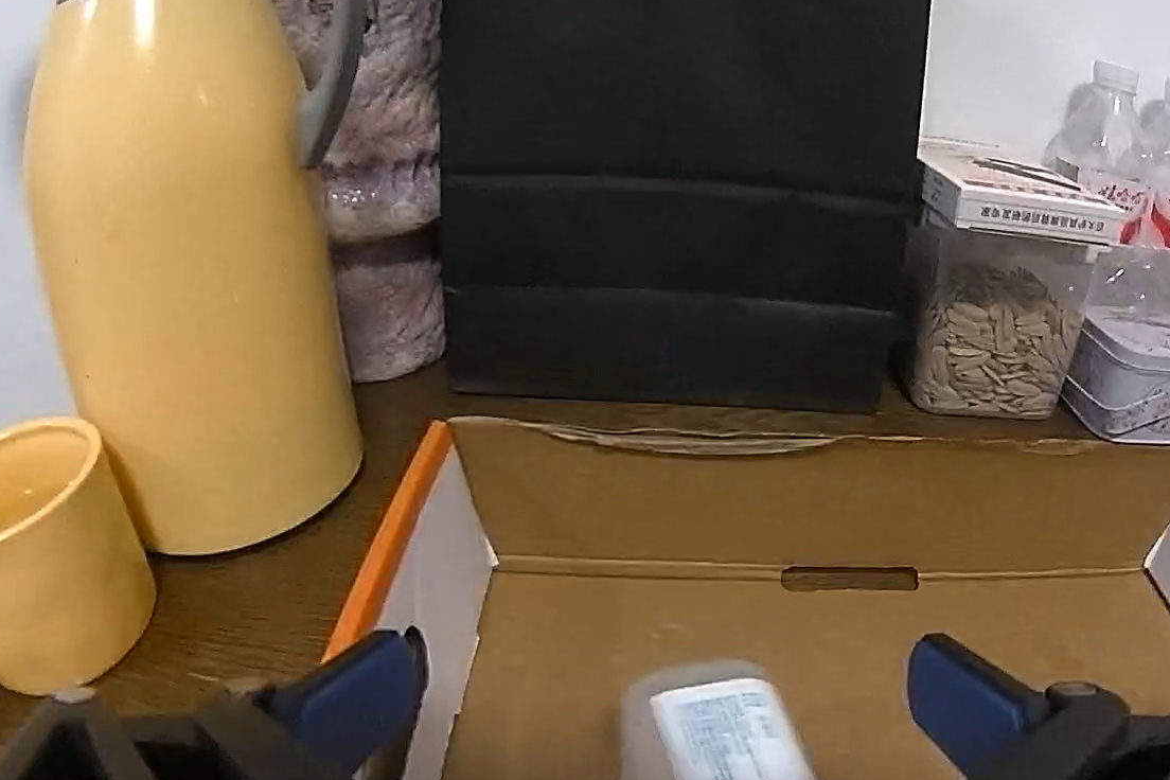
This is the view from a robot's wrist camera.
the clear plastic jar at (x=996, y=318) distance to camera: 41.5 cm
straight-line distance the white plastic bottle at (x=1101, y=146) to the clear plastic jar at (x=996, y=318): 16.6 cm
